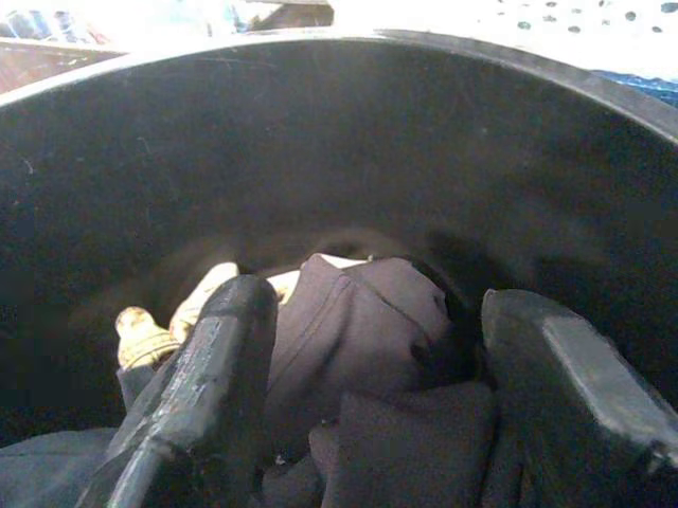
depth at the spot at column 208, row 135 ... 0.217 m
depth at the spot at column 414, row 44 ... 0.156 m
direct distance the spot at column 313, row 251–the spot at column 414, row 44 ... 0.145 m
the spot at column 77, row 284 depth estimate ... 0.235 m
the spot at column 447, row 95 to the spot at column 385, row 232 dist ... 0.102 m
true distance the spot at column 208, row 135 to the spot at column 77, row 284 ... 0.110 m
